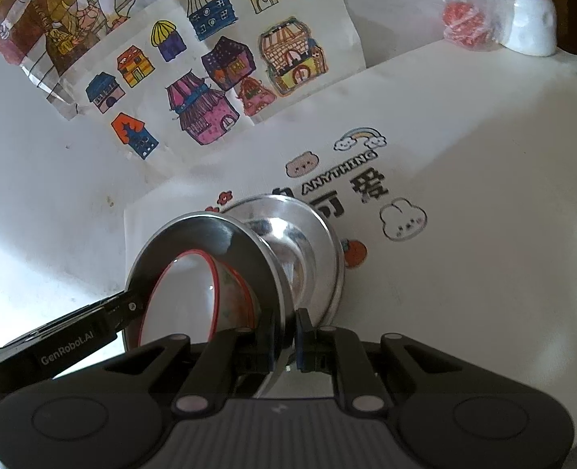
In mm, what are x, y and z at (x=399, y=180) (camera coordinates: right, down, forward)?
(103, -50, 263)

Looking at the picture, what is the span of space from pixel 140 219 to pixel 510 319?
454mm

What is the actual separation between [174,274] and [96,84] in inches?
12.42

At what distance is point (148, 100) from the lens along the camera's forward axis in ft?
1.110

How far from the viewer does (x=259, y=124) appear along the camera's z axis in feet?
1.339

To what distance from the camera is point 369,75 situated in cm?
37.1

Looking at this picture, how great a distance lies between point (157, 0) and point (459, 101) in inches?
14.46

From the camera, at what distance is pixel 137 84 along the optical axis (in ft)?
1.043

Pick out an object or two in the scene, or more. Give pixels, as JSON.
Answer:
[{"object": "red-rimmed bowl", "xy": [184, 295]}]

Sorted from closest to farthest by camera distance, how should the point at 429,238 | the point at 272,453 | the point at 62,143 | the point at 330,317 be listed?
1. the point at 272,453
2. the point at 330,317
3. the point at 429,238
4. the point at 62,143

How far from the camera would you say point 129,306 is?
0.162 m

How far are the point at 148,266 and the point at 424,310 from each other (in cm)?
19.0

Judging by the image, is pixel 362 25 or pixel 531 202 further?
pixel 362 25

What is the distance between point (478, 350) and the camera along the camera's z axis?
0.162 m

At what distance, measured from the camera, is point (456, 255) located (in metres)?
0.205

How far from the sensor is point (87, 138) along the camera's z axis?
1.118 feet

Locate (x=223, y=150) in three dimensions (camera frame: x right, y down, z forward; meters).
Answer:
(-0.091, -0.119, 0.410)

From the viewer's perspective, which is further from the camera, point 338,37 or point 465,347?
point 338,37
